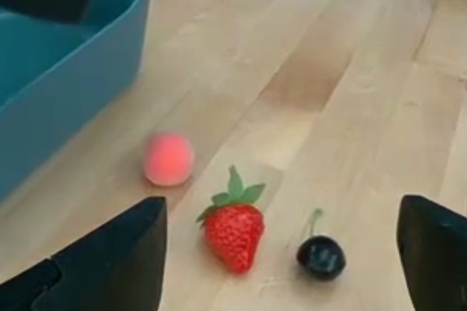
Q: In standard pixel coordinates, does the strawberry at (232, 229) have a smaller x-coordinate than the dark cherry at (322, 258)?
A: yes
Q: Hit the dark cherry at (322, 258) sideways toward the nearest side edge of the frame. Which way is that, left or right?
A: right
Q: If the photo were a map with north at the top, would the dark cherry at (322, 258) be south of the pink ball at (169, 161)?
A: yes
